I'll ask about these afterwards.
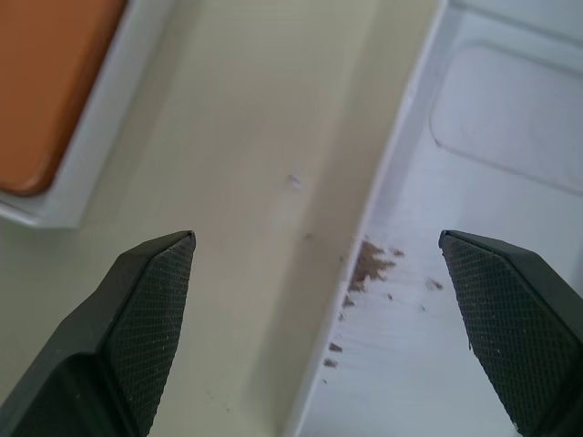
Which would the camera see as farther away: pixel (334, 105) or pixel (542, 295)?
Pixel (334, 105) is further.
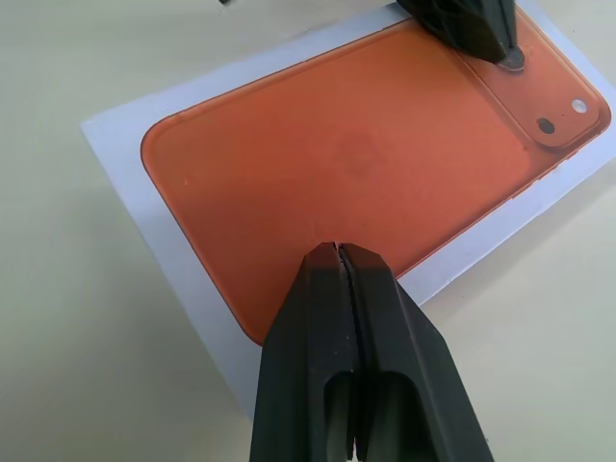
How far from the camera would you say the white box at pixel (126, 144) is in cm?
The depth is 10.4 centimetres.
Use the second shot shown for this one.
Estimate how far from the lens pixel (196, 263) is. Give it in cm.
Approximately 9.7 centimetres.
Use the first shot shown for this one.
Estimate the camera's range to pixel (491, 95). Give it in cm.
I'd estimate 14.4 centimetres.
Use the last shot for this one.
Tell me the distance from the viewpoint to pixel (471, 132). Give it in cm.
The camera is 13.3 centimetres from pixel (471, 132).
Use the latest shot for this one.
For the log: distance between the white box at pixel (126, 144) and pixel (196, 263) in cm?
Just about 3.9 centimetres.
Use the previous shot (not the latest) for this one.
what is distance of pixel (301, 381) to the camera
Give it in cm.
About 14.4 centimetres from the camera.
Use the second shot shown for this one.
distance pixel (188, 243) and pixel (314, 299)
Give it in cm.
Roughly 4.5 centimetres.
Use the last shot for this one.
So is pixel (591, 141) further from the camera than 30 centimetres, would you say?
Nope.
